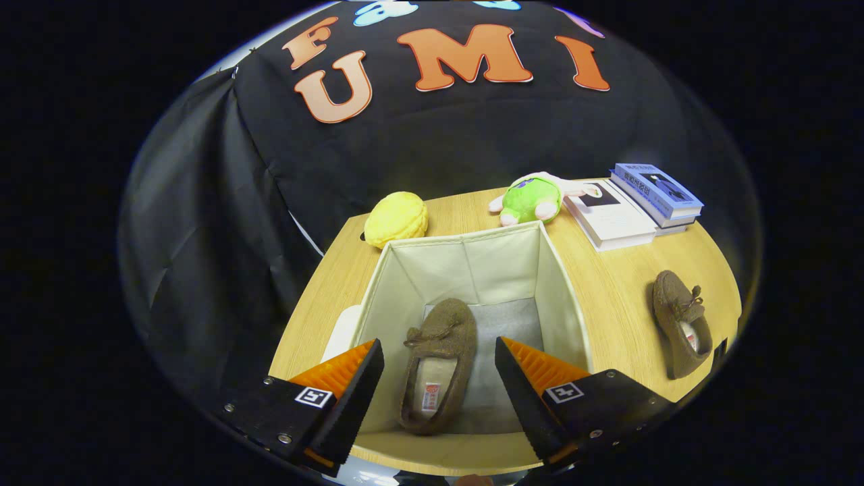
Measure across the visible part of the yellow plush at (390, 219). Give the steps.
Physical size ≈ 15.2 cm
Opposite edges: (363, 228), (427, 208)
Apparent size = √((427 - 363)² + (228 - 208)²) = 67 px
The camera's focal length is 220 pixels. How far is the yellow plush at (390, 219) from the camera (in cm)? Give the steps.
Distance from the camera = focal length · physical size / apparent size = 220 · 15.2 / 67 = 49.9 cm
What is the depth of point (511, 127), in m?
0.56
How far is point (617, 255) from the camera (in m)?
0.33
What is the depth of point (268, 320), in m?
0.61
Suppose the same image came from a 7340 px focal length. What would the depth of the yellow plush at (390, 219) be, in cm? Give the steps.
Distance from the camera = focal length · physical size / apparent size = 7340 · 15.2 / 67 = 1665.2 cm
